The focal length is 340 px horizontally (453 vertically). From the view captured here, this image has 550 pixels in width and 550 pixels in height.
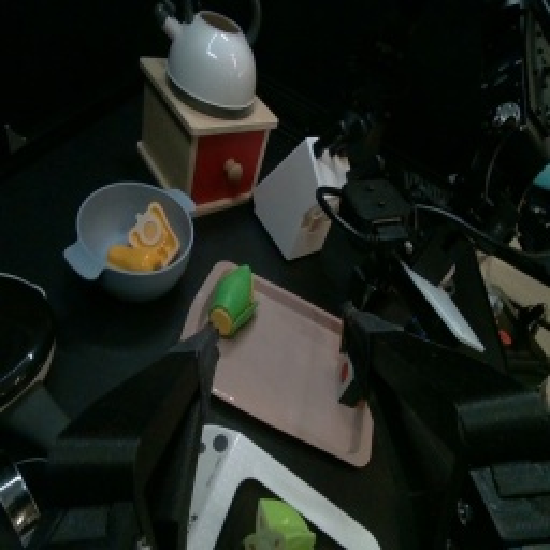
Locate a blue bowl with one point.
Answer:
(129, 235)

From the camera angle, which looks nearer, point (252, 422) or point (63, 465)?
point (63, 465)

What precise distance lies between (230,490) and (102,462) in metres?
0.195

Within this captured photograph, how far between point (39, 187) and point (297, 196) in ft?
1.056

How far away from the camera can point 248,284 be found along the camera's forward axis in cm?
37.5

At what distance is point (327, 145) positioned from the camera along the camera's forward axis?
41.7cm

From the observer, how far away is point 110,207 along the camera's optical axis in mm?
371

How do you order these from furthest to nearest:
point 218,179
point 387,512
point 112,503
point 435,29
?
point 435,29 → point 218,179 → point 387,512 → point 112,503

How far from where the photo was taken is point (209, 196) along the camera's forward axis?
47.3 cm

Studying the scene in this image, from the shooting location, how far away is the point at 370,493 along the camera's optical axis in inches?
12.82

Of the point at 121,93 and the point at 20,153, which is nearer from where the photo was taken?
the point at 20,153

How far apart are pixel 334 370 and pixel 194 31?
0.350 metres

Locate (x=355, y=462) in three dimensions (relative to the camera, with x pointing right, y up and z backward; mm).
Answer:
(78, -136, -327)

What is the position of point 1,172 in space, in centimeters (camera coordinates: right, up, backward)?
(-32.7, 9.4, -39.7)

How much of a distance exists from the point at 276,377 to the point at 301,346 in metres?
0.050

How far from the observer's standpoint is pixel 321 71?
759 mm

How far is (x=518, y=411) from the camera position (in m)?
0.073

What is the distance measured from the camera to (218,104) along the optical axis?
1.368ft
